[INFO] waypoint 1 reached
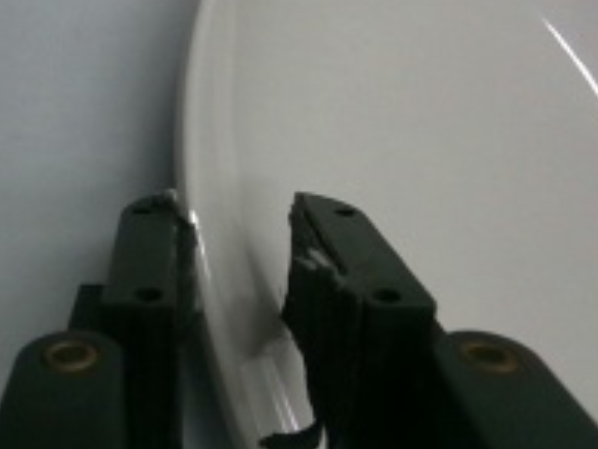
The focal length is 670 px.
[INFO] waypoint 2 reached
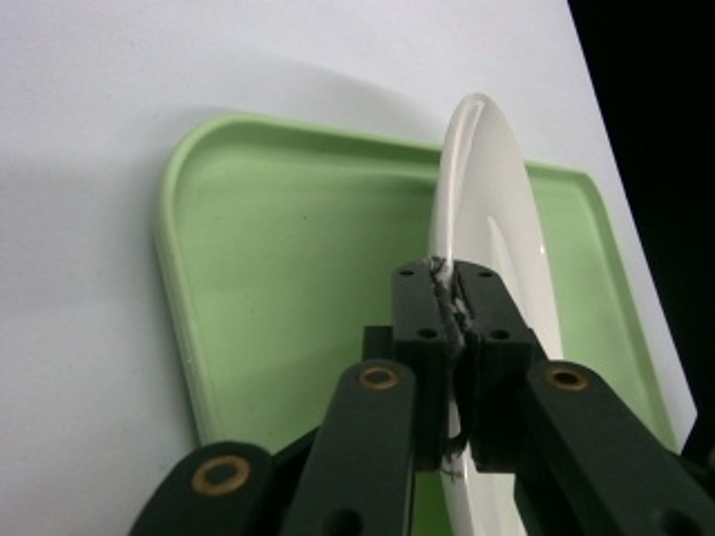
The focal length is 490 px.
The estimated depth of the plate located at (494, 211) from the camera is 22.7 centimetres.
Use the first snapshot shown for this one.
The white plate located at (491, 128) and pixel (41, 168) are 12.3 centimetres apart.
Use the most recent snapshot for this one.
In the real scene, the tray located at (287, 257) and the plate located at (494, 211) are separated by 11.2 centimetres, point to point.
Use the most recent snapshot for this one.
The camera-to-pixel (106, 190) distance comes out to 12.7 centimetres.
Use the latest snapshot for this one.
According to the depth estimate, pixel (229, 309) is 14.4 centimetres from the camera.
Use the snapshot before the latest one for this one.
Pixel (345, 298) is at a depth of 7.5 centimetres.
